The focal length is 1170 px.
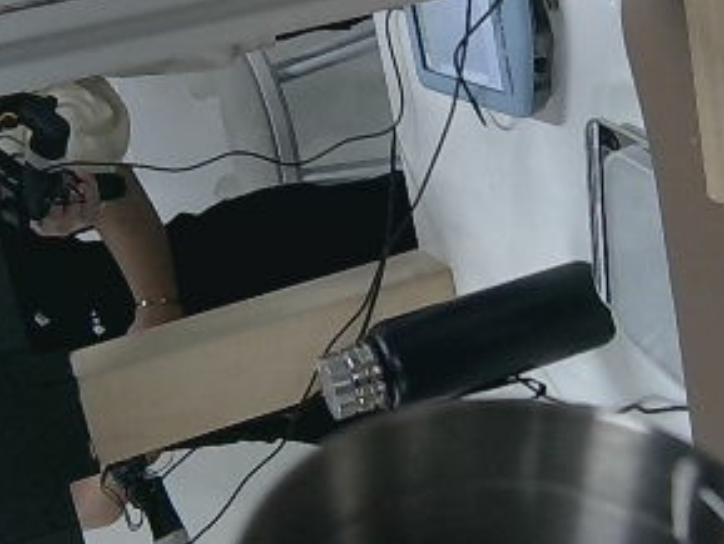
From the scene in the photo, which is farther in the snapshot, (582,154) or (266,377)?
(266,377)

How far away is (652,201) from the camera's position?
723 millimetres

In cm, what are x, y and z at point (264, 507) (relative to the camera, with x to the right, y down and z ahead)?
(-1.8, 4.2, 21.2)

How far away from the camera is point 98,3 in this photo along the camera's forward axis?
44.7cm

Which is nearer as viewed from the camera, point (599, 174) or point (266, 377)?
point (599, 174)

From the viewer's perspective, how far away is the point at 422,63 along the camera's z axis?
104.2cm

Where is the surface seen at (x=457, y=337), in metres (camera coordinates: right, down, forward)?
(0.070, 0.048, 0.861)

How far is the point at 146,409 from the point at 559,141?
50.9 centimetres

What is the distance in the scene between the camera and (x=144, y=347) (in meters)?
1.175

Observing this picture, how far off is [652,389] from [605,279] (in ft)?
0.324

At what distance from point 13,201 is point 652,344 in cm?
65.9

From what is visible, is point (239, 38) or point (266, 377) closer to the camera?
point (239, 38)

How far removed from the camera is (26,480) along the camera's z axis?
114.5cm

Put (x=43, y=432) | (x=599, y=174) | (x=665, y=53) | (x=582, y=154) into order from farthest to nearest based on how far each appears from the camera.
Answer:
(x=43, y=432), (x=582, y=154), (x=599, y=174), (x=665, y=53)

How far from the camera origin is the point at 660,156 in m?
0.566

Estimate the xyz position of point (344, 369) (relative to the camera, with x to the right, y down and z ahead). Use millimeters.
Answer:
(-13, 71, 858)

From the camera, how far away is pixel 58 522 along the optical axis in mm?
1167

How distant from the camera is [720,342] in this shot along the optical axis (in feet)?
1.854

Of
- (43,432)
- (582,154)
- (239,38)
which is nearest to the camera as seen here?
(239,38)

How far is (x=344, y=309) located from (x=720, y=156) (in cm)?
73.0

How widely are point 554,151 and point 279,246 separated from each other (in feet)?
2.520

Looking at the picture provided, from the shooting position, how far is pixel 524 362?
881mm

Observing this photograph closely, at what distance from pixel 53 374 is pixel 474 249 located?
0.423 m
